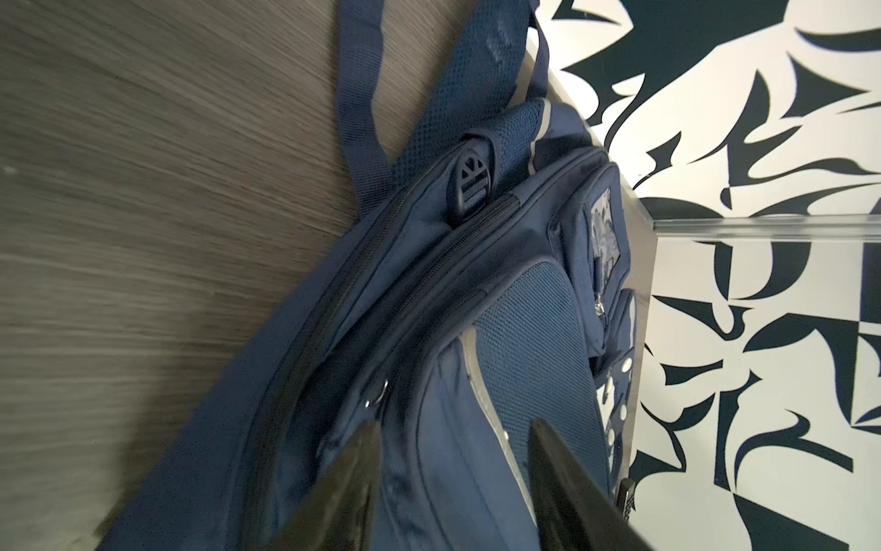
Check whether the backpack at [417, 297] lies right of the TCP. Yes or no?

No.

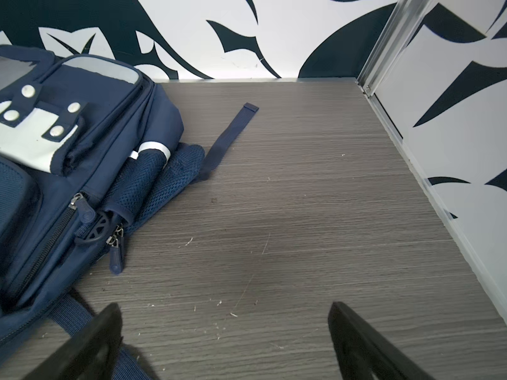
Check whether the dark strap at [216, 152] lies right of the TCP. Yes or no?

No.

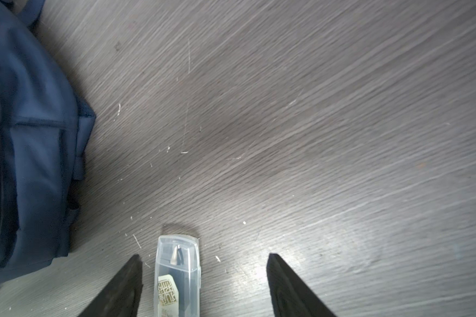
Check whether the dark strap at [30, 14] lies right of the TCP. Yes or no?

No.

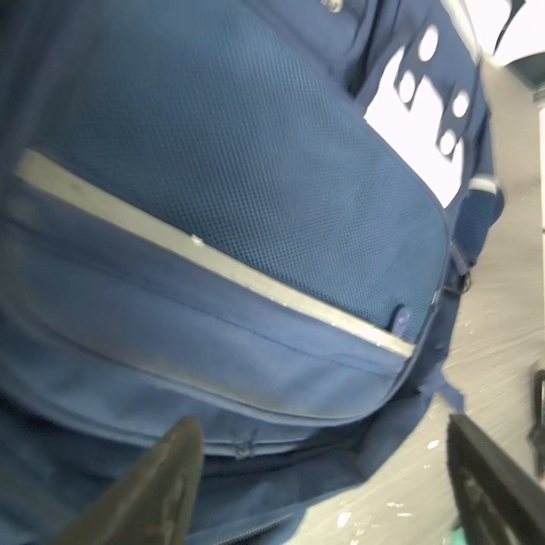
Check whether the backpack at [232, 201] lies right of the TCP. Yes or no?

No.

